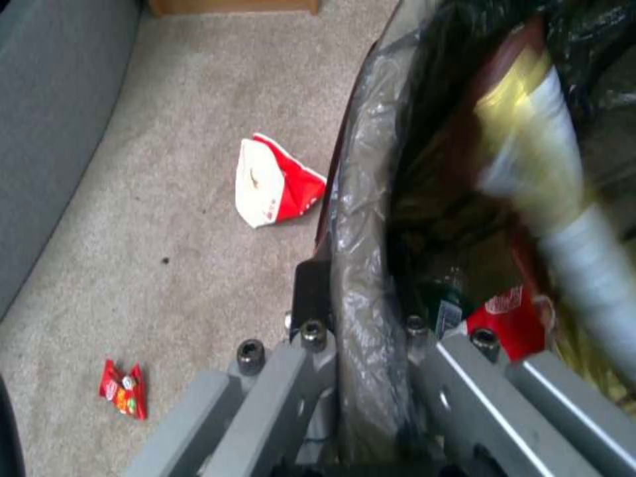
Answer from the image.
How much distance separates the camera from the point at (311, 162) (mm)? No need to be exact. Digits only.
528

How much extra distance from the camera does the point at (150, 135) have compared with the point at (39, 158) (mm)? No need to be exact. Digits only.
100

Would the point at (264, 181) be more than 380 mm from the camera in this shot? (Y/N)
Y

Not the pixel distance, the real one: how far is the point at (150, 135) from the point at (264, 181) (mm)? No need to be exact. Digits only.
262

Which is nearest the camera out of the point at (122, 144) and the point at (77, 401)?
point at (77, 401)

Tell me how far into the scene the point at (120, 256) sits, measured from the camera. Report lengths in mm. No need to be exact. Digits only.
494

